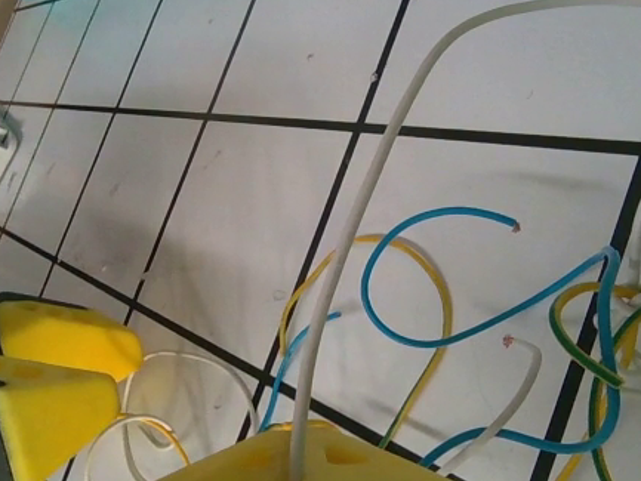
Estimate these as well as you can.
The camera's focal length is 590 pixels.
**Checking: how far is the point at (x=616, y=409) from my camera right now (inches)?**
5.6 inches, roughly.

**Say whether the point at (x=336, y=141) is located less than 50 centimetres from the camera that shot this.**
Yep

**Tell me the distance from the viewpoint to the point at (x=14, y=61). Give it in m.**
Roughly 0.526 metres.

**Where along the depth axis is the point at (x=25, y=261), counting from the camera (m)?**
It's about 0.374 metres away.

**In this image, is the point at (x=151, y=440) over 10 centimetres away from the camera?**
Yep

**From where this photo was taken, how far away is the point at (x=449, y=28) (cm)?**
21.1 centimetres or so.

